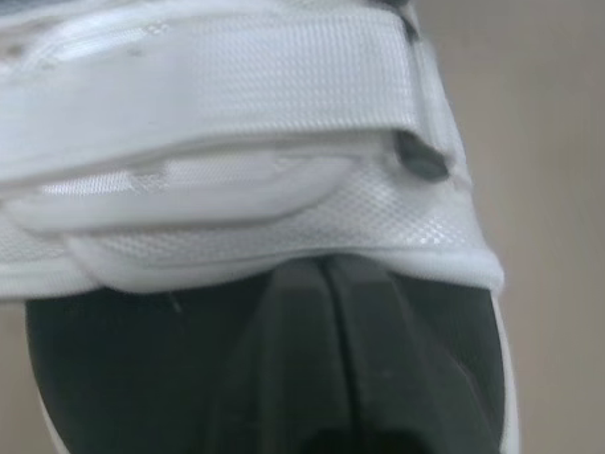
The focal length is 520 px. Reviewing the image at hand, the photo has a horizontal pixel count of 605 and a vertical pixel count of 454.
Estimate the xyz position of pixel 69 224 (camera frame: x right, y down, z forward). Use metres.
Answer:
(-0.042, 0.000, 0.093)

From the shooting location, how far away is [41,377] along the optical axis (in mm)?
90

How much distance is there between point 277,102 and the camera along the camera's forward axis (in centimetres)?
9.0

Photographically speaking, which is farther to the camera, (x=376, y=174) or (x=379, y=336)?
(x=376, y=174)

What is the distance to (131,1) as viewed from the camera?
0.362 feet

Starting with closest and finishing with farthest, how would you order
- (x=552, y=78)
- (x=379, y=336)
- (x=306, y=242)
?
(x=379, y=336), (x=306, y=242), (x=552, y=78)

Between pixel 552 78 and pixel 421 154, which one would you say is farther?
pixel 552 78

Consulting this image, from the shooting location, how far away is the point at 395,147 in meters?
0.093

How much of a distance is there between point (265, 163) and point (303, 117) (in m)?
0.010

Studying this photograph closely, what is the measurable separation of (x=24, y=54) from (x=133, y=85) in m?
0.035

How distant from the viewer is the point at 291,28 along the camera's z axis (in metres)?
0.095

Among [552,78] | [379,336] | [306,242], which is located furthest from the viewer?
[552,78]

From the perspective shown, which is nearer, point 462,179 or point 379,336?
point 379,336

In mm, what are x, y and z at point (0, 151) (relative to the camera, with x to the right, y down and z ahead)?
(-57, -14, 97)

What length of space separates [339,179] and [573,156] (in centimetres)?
9.2

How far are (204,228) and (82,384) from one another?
34mm

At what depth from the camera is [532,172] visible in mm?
150

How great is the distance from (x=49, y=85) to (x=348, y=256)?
69mm

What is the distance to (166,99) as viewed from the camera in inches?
3.70

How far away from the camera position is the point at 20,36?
11.5cm

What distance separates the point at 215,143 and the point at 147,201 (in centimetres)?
1.6

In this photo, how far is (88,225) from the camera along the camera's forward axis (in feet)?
0.303

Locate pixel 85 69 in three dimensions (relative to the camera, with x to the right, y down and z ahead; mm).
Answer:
(-44, -32, 104)
